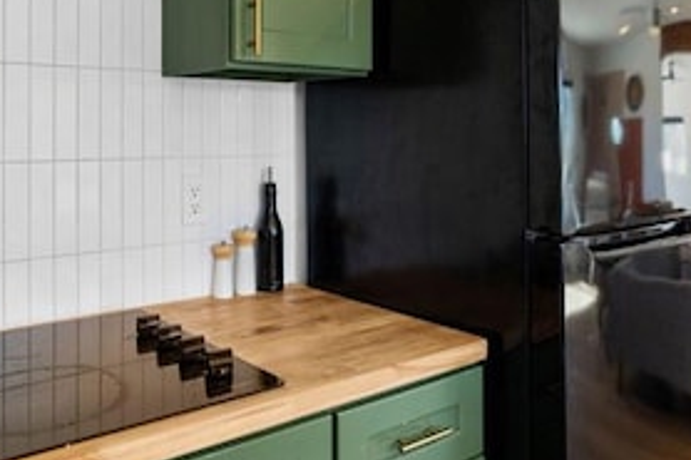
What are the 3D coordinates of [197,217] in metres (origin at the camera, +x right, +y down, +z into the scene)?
(-0.38, -0.04, 1.76)

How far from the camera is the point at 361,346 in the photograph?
4.74 feet

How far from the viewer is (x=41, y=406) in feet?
3.54

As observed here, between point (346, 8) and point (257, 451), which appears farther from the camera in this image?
point (346, 8)

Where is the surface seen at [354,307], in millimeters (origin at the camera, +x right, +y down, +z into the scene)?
(14, 179, 1766)

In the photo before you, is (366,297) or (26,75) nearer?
(26,75)

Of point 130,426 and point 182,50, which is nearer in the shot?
point 130,426

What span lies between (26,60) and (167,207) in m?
0.48

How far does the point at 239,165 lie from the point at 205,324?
453 millimetres

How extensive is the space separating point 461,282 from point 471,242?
3.7 inches

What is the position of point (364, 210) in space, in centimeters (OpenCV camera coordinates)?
(4, -6, 178)

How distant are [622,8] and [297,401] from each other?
39.8 inches

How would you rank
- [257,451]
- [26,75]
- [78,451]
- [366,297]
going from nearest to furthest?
1. [78,451]
2. [257,451]
3. [26,75]
4. [366,297]

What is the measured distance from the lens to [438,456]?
1439mm

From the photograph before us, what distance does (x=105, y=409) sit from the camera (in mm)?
1076

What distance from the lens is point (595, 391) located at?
151cm

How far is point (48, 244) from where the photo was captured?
1.49 m

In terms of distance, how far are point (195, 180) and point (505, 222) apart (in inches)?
30.0

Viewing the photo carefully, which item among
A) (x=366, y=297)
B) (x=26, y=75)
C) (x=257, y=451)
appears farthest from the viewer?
(x=366, y=297)

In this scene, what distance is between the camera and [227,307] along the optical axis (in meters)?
1.72

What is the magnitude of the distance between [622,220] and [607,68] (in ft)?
1.02

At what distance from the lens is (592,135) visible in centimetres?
142

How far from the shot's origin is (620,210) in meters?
1.50
